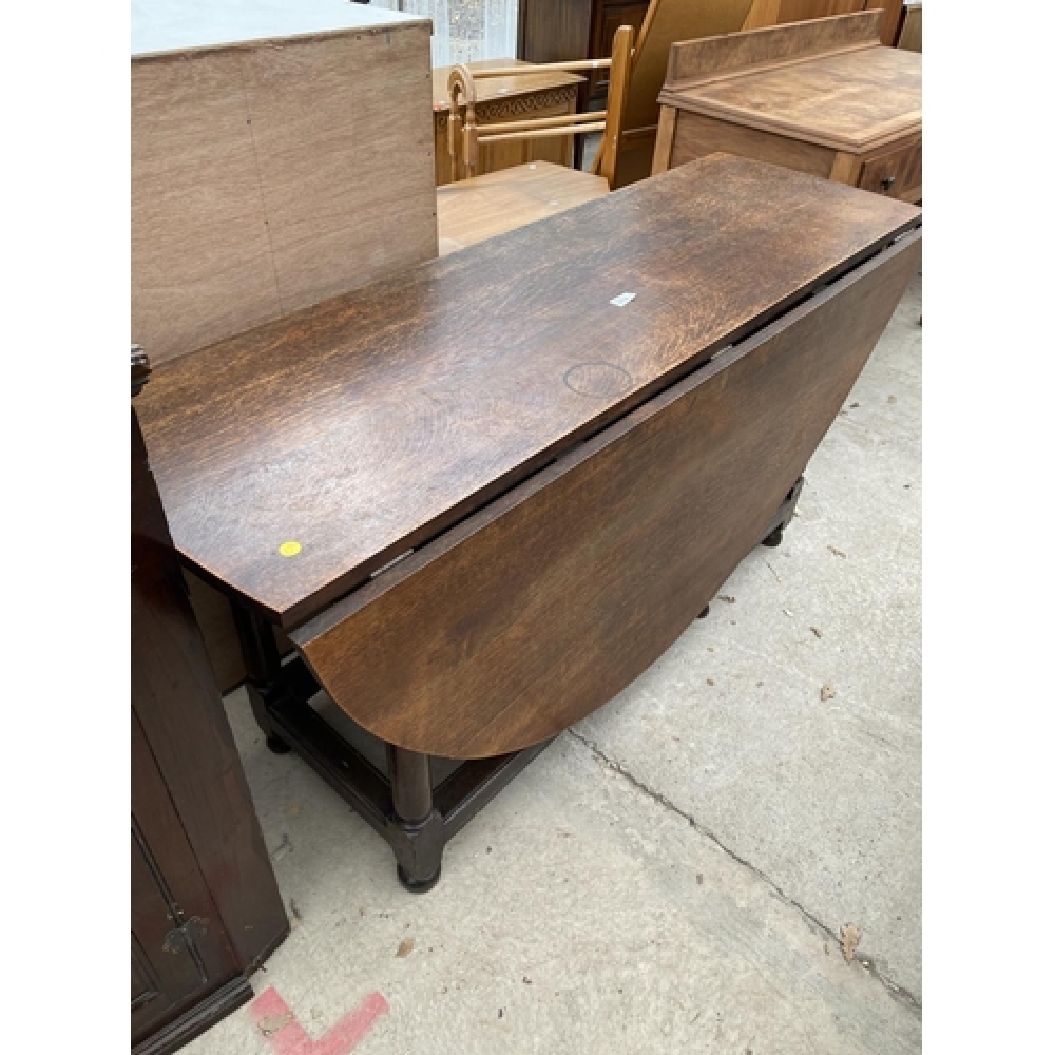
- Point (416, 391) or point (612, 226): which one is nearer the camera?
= point (416, 391)
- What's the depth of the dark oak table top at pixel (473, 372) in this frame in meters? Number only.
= 1.71
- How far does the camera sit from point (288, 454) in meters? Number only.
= 1.53
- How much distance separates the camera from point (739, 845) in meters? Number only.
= 2.13
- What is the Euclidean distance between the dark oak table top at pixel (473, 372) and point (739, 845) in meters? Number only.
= 1.05
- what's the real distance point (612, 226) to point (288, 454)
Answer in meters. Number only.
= 0.94
